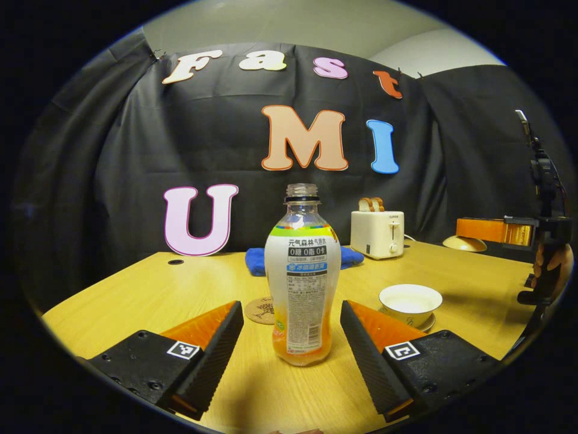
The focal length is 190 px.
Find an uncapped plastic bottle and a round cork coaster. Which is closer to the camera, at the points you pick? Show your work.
Uncapped plastic bottle: at (303, 283), depth ~ 13.2 cm
Round cork coaster: at (261, 310), depth ~ 26.6 cm
Comparison: 13.2 < 26.6
Closer to the camera: uncapped plastic bottle
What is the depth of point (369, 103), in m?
0.74
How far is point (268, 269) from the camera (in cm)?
14.6
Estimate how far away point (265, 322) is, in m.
0.23
